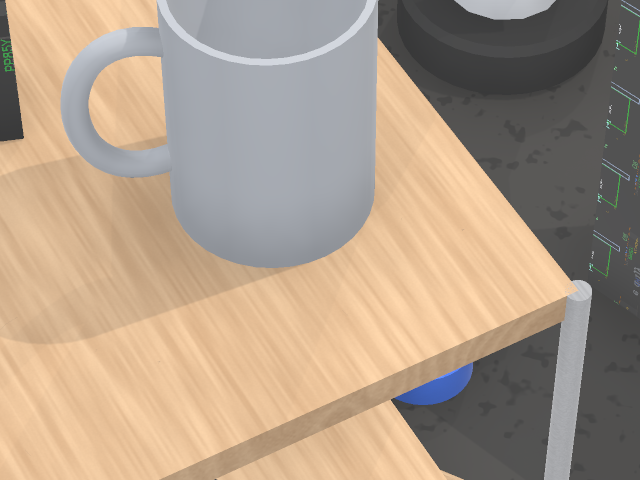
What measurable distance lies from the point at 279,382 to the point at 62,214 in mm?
112

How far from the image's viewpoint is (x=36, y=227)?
3.079 feet

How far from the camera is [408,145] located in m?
0.964

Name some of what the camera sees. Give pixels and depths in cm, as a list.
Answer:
- mug [251, 121]: 86.6 cm

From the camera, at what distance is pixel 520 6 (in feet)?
4.196

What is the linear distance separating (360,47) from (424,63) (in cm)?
44.4

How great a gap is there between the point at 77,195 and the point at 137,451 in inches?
4.69

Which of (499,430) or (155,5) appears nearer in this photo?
(155,5)

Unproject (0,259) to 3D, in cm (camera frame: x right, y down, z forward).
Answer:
(-11.6, 0.7, 92.9)

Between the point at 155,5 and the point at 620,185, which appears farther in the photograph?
the point at 620,185

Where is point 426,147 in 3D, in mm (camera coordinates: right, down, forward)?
(40, -35, 963)

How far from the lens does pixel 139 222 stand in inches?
37.00

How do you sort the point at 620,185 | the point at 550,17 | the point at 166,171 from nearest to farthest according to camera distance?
the point at 166,171 → the point at 620,185 → the point at 550,17

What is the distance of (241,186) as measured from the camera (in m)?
0.893

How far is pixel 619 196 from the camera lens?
1.159 metres

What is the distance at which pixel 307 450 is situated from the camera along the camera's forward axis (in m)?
1.141

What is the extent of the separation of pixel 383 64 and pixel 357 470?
0.223m

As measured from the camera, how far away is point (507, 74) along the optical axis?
1283mm
